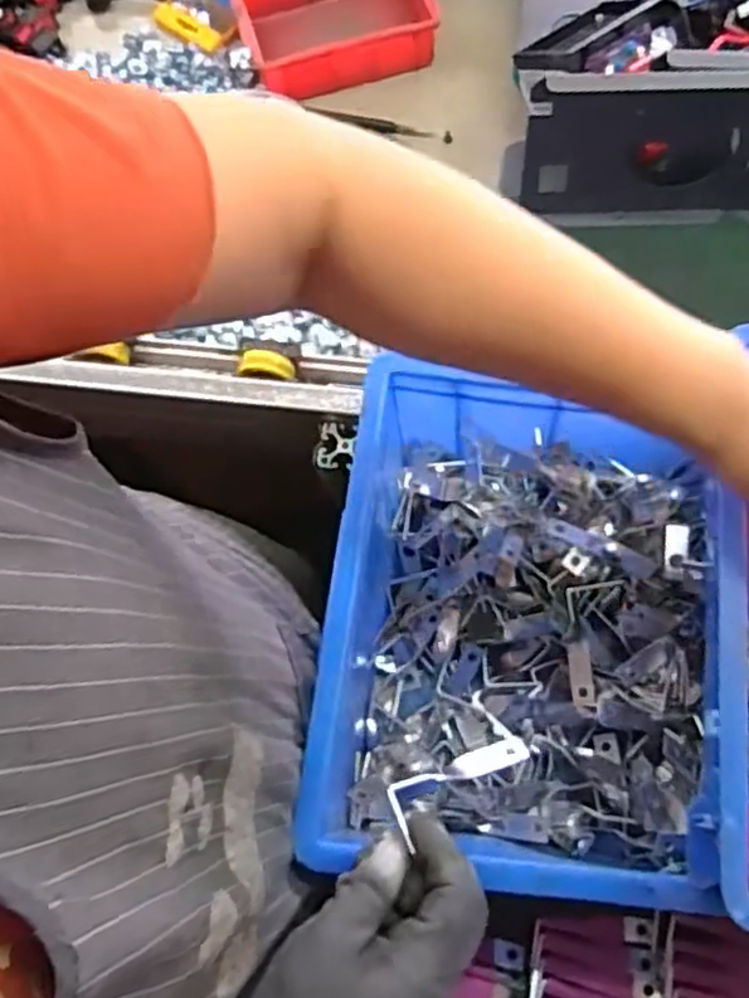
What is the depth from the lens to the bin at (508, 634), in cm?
52.4
